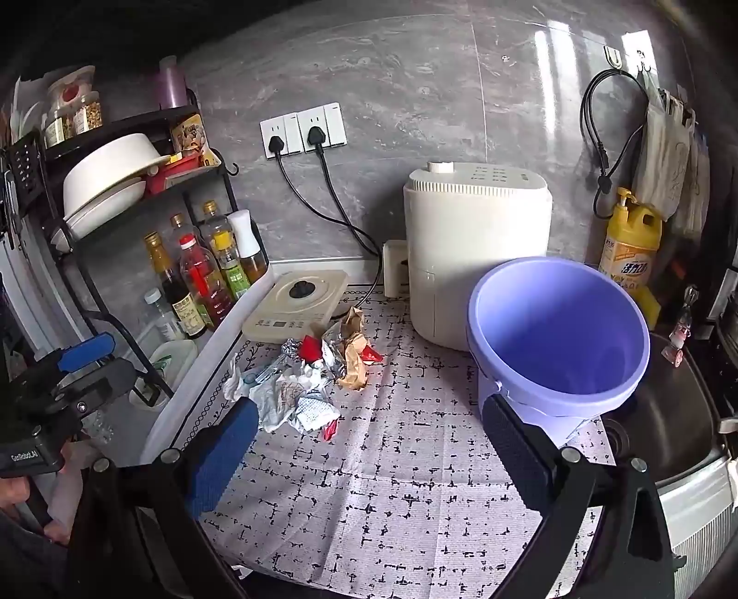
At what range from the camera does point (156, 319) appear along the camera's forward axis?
517mm

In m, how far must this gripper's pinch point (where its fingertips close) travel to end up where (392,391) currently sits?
0.271

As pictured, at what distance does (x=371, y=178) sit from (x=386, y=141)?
0.081 metres

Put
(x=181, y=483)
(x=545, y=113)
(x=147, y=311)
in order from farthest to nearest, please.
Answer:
(x=147, y=311) → (x=545, y=113) → (x=181, y=483)

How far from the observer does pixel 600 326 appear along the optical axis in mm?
252

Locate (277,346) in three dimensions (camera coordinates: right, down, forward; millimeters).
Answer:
(-167, 55, 501)

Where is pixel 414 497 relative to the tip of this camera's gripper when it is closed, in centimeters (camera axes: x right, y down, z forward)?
(4.9, 16.5, 13.5)

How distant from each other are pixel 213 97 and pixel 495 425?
0.737 m

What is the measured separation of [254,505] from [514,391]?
12.31 inches

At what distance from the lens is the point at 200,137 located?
1.493 ft

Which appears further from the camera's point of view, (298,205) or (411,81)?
(298,205)

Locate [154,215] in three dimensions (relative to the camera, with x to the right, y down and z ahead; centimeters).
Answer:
(-51.0, -23.9, 50.0)

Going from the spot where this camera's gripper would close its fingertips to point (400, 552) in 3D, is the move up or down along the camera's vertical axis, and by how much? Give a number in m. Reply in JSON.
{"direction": "down", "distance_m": 0.207}

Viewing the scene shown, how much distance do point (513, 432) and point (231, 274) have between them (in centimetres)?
61.0

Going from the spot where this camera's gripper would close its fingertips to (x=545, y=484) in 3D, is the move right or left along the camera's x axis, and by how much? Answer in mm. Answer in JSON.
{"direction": "right", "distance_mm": 49}

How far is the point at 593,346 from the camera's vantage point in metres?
0.267

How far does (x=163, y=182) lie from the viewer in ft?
1.186

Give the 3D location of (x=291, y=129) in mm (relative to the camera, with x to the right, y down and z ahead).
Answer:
(-152, -366, 453)

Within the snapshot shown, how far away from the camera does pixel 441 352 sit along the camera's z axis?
1.433 feet

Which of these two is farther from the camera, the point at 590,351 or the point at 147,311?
the point at 147,311

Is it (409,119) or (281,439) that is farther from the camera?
(409,119)

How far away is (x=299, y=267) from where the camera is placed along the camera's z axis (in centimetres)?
66.1

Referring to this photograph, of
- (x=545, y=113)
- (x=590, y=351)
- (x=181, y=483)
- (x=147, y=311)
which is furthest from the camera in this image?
(x=147, y=311)

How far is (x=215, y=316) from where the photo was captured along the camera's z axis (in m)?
0.541

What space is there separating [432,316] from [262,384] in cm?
26.2

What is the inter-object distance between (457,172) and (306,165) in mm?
318

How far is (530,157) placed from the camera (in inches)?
15.85
